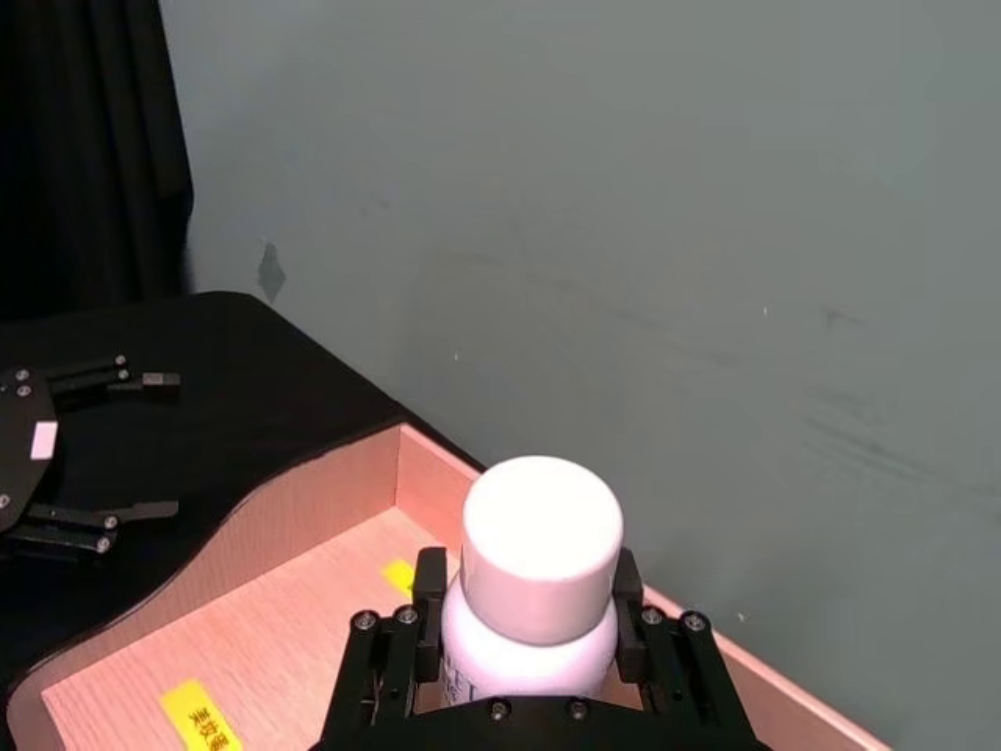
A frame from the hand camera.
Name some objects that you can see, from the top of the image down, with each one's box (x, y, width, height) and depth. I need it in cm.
black curtain: [0, 0, 192, 321], 79.1 cm
wooden box: [8, 426, 879, 325], 27.2 cm

